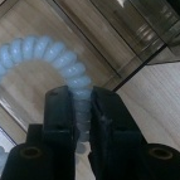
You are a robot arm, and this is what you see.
I wonder if the spot at pixel (155, 159) is further away from the camera than the spot at pixel (88, 93). True or false?
Answer: false
Find the depth of the spot at pixel (68, 30). Tell me briefly.
Answer: Approximately 6.6 inches.
The spot at pixel (155, 159) to the spot at pixel (56, 121), how far? Tell me briefly.
Answer: I get 1.1 inches.
Quick one: depth of the spot at pixel (57, 144)? Tell me briefly.
Answer: I'd say 3.0 inches.
